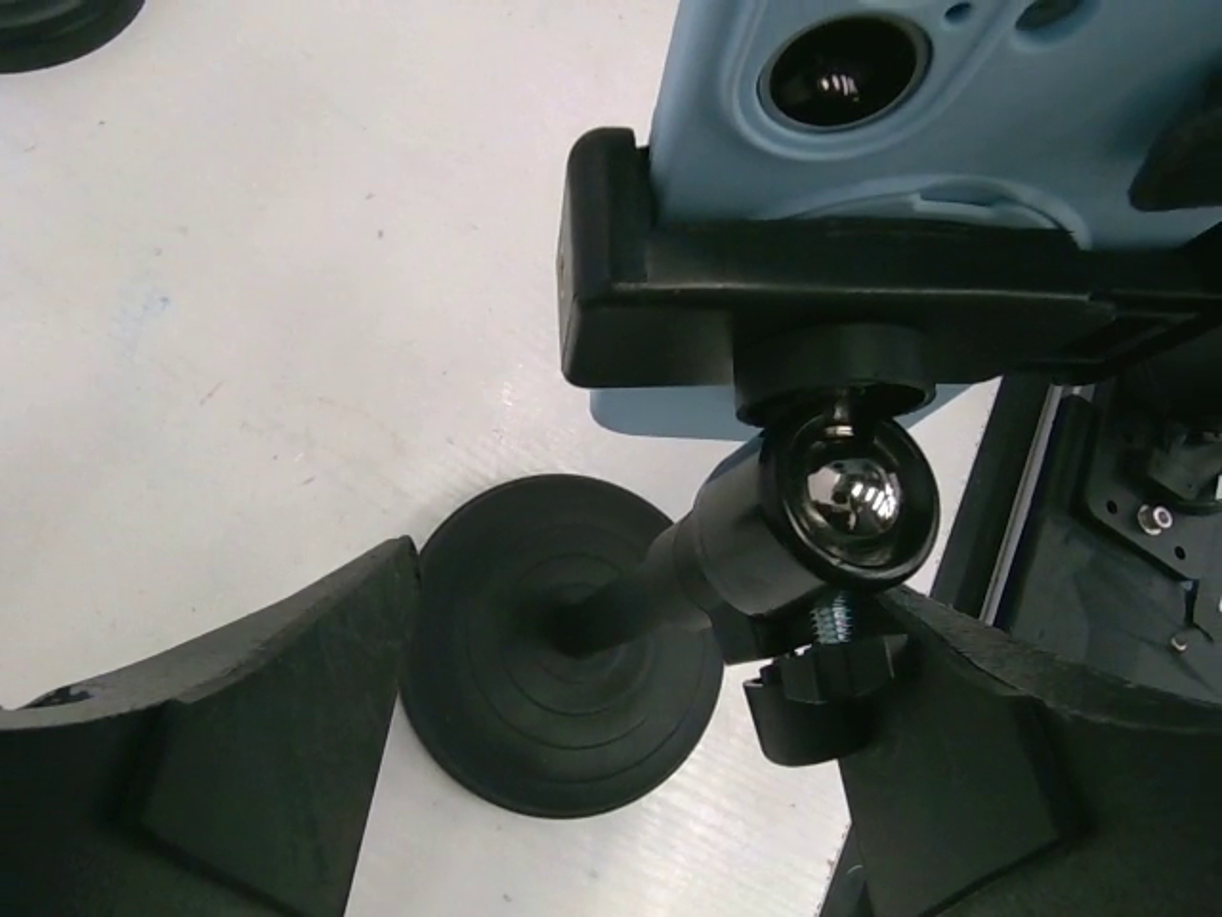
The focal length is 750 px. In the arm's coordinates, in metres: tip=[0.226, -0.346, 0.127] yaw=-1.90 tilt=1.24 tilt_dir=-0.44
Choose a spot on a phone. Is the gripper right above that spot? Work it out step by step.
Phone: pixel (990, 113)
Where the gripper would land: (607, 556)
Gap right in the picture: about 0.016 m
Gap up in the picture: about 0.029 m
Picture right, in the arm's axes = (cos(yaw), sin(yaw)) = (cos(-1.90), sin(-1.90)) = (-0.323, -0.946)
Picture up, in the arm's axes = (-sin(yaw), cos(yaw)) = (0.946, -0.323)
Move = gap right * picture right + gap up * picture up = 0.016 * (-0.323, -0.946) + 0.029 * (0.946, -0.323) = (0.022, -0.025) m
New position = tip + move = (0.226, -0.346) + (0.022, -0.025) = (0.248, -0.371) m
Distance to move = sqrt(0.022^2 + (-0.025)^2) = 0.033 m
Lined up (within 0.02 m)? 0.033 >= 0.02, so no
